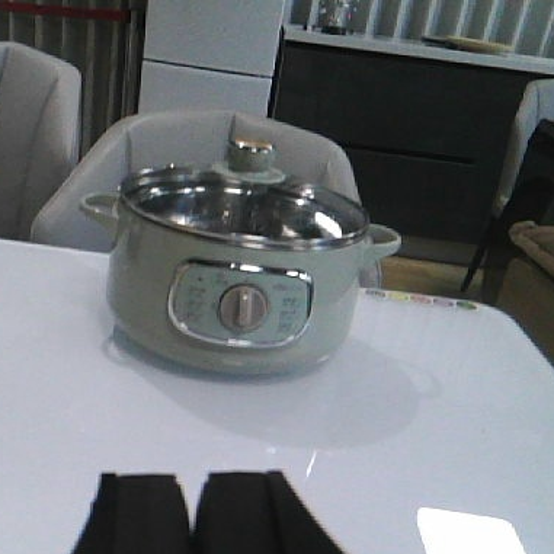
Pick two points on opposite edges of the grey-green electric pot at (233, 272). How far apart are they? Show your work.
Actual size ~ 17.6 cm
Edges: (224, 370), (245, 181)
Size in the image = sqrt((245 - 224)**2 + (370 - 181)**2) = 190 px
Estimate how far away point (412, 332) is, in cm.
80.1
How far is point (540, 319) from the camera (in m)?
1.521
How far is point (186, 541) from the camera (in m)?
0.100
